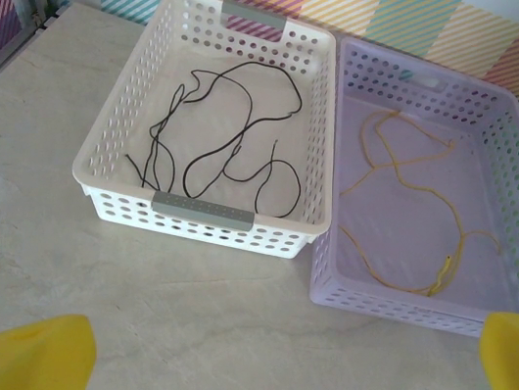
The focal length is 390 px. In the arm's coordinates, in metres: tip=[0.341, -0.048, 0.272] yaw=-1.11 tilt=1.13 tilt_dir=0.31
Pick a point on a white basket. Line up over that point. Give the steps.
White basket: at (207, 210)
Spot straight below the gripper: below the image
Offset right in the image ≈ -0.012 m
Offset up in the image ≈ 0.140 m
Image right, in the arm's axes = (cos(yaw), sin(yaw)) = (cos(-1.11), sin(-1.11)) = (0.445, -0.896)
Image up, in the arm's axes = (-sin(yaw), cos(yaw)) = (0.896, 0.445)
Move = offset right × image right + offset up × image up = -0.012 × (0.445, -0.896) + 0.140 × (0.896, 0.445) = (0.120, 0.073) m
New position = tip + move = (0.341, -0.048) + (0.120, 0.073) = (0.461, 0.025) m
Length of the move = √(0.120² + 0.073²) = 0.140 m
Lined up to begin with (within 0.02 m)? 0.140 ≥ 0.02, so no
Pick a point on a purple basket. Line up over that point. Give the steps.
Purple basket: at (416, 308)
Spot straight below the gripper: below the image
Offset right in the image ≈ 0.176 m
Offset up in the image ≈ 0.090 m
Image right, in the arm's axes = (cos(yaw), sin(yaw)) = (cos(-1.11), sin(-1.11)) = (0.445, -0.896)
Image up, in the arm's axes = (-sin(yaw), cos(yaw)) = (0.896, 0.445)
Move = offset right × image right + offset up × image up = 0.176 × (0.445, -0.896) + 0.090 × (0.896, 0.445) = (0.159, -0.118) m
New position = tip + move = (0.341, -0.048) + (0.159, -0.118) = (0.500, -0.166) m
Length of the move = √(0.159² + (-0.118)²) = 0.198 m
Lined up to begin with (within 0.02 m)? 0.198 ≥ 0.02, so no
